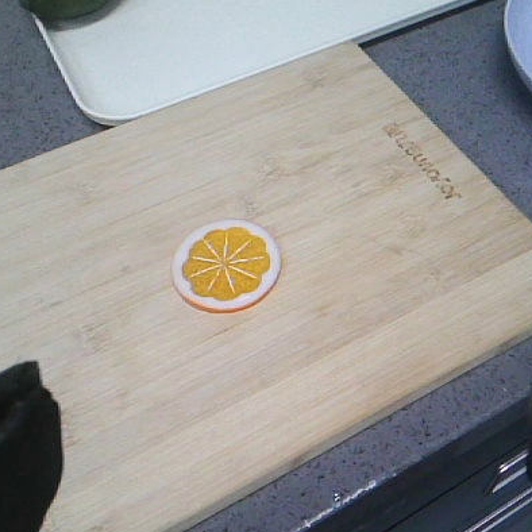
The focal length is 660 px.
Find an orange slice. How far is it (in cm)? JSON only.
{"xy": [227, 261], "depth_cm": 35.0}
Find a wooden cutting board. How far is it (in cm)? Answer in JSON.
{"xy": [416, 274], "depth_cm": 34.6}
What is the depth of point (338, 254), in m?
0.35
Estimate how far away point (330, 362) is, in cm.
31.9
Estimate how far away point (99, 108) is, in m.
0.44
